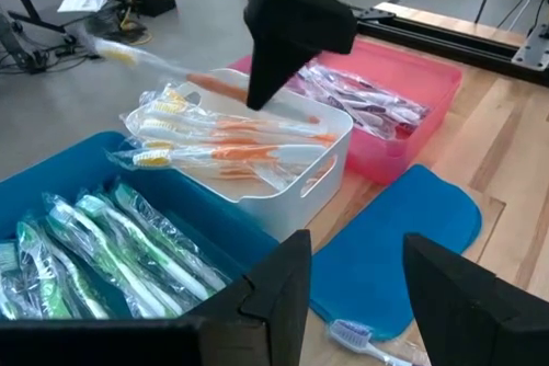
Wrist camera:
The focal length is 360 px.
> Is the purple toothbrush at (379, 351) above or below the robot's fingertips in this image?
below
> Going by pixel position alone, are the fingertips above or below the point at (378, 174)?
below
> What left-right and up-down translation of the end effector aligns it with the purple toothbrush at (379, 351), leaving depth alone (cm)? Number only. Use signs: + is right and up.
[3.0, -15.2]
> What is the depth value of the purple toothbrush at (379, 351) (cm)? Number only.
26.4
